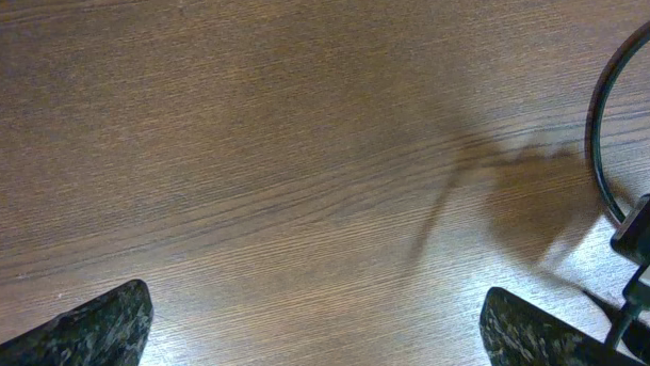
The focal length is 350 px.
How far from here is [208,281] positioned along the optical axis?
10.22 inches

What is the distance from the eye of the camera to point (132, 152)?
236mm

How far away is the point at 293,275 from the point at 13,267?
0.199 metres

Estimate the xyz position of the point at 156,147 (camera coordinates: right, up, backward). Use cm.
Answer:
(-11.6, 2.4, -23.7)

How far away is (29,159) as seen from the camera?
23.0 cm

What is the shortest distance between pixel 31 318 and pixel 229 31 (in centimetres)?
25.2

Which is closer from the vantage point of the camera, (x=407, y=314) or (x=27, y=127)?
(x=27, y=127)

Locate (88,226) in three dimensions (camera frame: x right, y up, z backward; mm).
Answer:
(-167, -31, -243)

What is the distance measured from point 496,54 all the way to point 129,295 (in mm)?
267

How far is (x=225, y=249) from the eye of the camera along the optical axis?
25.6cm

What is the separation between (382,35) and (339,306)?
0.674 ft

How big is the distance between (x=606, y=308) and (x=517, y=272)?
97mm

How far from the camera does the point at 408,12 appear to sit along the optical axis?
0.779ft

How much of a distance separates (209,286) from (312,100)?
15.8 cm

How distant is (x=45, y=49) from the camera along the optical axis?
219mm

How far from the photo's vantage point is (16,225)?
0.237m

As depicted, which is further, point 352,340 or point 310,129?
point 352,340

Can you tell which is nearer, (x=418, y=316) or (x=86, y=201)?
(x=86, y=201)

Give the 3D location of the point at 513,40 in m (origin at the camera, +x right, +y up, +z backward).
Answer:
(0.137, 0.104, -0.248)

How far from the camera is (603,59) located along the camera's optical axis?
258 mm

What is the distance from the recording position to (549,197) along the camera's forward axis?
0.904 ft
